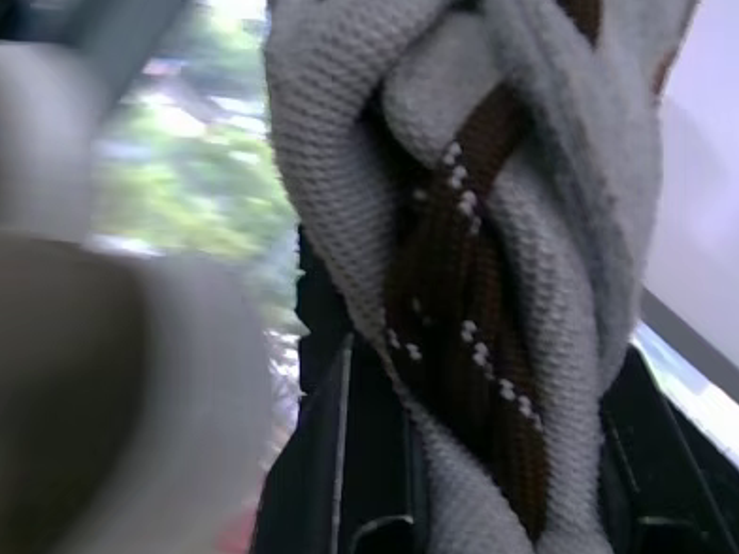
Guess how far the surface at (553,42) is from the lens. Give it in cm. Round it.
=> 6
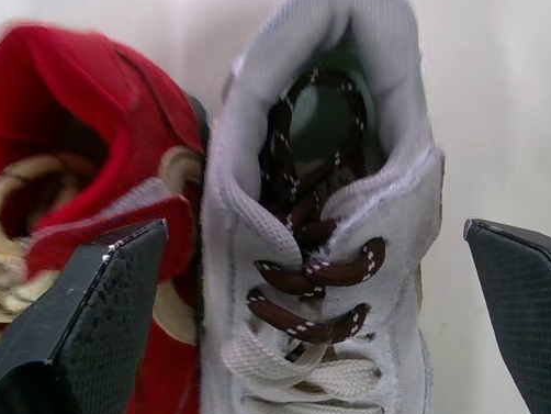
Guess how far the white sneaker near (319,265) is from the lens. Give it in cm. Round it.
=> 9
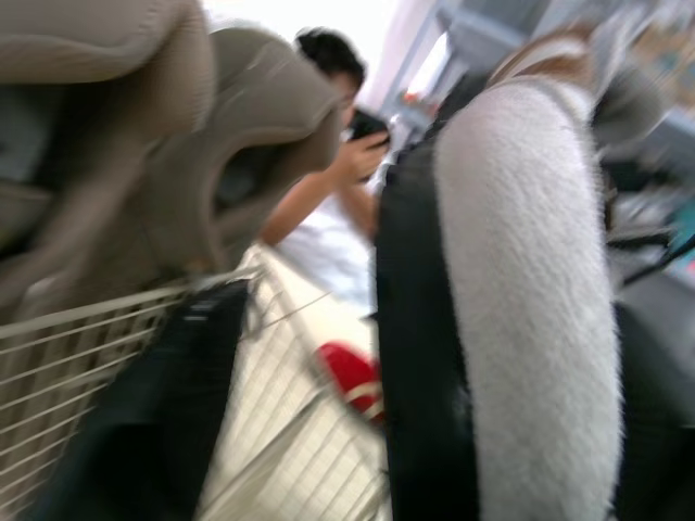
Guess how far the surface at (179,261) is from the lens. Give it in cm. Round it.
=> 17
